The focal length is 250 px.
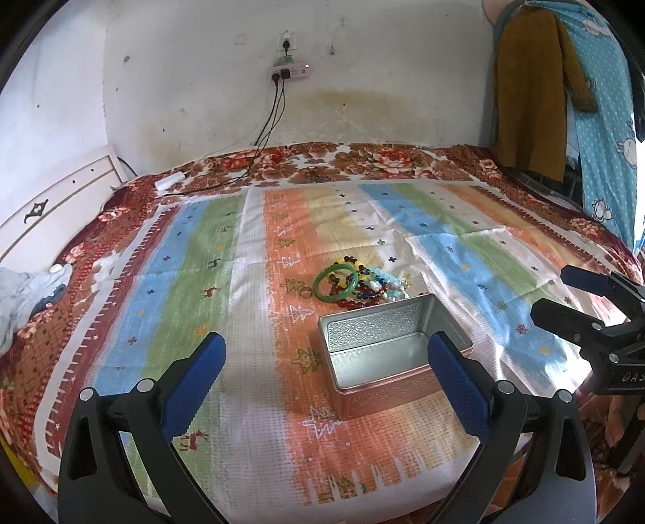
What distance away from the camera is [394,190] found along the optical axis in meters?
0.79

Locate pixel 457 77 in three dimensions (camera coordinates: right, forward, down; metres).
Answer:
(0.708, 0.907, -1.021)

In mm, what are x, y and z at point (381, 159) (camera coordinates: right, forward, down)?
(242, 998, -470)

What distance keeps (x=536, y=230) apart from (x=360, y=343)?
0.73 m

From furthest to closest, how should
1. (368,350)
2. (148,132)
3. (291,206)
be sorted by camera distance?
(148,132), (291,206), (368,350)

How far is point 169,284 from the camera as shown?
1.291 ft

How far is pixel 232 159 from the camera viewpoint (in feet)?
3.25

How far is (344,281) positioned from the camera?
39.1cm

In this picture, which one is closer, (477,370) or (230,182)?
(477,370)

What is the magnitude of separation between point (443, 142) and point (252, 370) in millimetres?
1401

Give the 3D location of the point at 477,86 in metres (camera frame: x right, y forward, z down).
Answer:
(0.863, 0.932, -1.029)

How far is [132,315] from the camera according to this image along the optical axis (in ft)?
1.07

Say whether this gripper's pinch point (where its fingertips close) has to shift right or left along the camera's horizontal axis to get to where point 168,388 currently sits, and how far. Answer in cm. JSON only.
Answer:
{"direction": "left", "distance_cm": 5.3}

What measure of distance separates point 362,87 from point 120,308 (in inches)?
47.82

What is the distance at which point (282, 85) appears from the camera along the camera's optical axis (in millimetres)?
866

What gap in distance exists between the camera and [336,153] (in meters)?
1.01

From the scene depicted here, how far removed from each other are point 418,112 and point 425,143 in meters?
0.18

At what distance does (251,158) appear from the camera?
3.284ft

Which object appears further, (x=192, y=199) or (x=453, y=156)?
(x=453, y=156)

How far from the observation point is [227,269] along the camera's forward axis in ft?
1.41

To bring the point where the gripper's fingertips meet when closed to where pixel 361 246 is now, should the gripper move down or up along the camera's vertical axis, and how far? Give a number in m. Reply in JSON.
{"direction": "up", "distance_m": 0.073}

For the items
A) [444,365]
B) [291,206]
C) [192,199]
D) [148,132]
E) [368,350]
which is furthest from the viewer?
[148,132]

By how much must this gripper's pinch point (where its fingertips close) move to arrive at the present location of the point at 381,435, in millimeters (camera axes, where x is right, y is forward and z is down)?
(54, 67, 132)

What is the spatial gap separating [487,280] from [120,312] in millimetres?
683

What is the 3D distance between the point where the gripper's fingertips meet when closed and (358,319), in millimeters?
141

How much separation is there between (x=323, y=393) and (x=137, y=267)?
1.586 ft

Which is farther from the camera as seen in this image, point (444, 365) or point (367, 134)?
point (367, 134)
